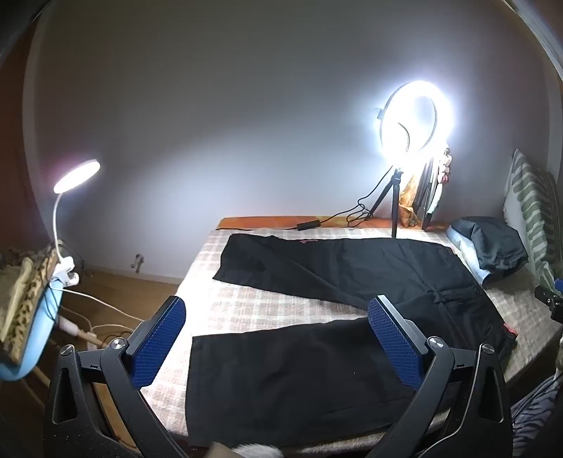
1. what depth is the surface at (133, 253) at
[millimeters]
approx. 804 millimeters
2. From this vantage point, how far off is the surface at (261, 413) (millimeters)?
approx. 204 millimeters
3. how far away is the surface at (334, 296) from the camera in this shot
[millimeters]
approx. 369 millimeters
